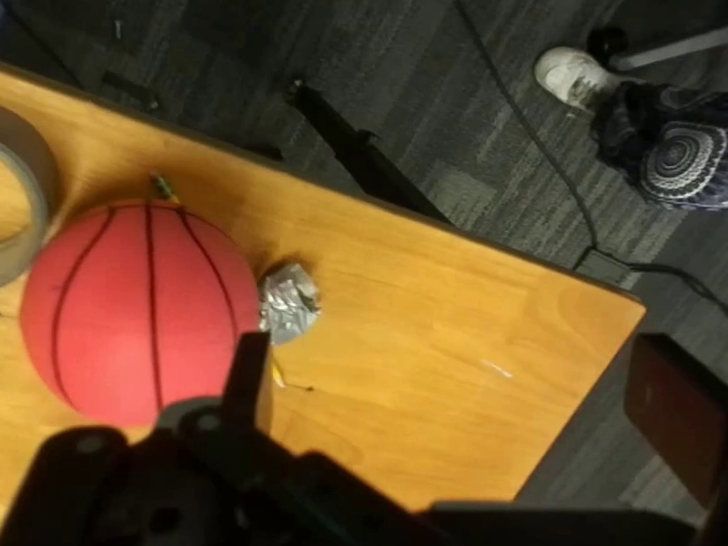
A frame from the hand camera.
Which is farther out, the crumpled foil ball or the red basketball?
the crumpled foil ball
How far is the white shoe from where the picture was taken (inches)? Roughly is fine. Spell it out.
fifty-one inches
